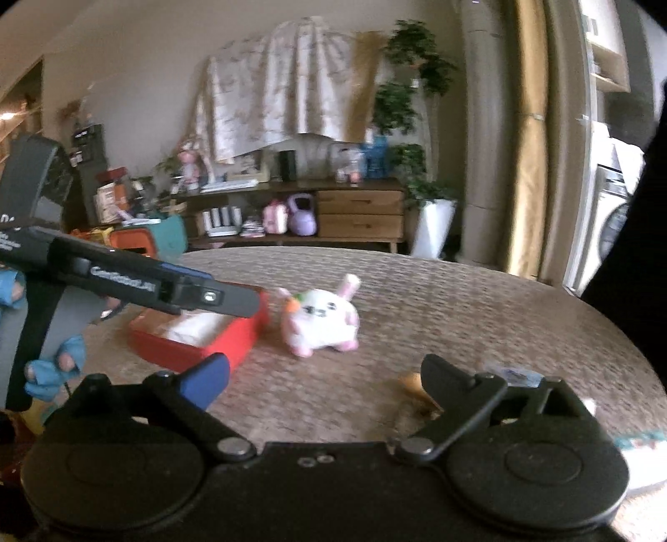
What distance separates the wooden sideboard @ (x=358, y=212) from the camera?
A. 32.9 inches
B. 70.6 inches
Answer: B
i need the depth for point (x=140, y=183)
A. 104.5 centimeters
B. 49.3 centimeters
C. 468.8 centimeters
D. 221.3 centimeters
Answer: D
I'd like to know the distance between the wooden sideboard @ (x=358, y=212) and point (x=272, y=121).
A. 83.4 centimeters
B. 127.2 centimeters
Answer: A
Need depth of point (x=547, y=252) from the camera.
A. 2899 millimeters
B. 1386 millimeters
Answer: B
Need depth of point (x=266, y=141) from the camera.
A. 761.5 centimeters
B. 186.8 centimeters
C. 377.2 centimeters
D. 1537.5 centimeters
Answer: B
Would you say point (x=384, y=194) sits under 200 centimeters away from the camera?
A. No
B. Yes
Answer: B
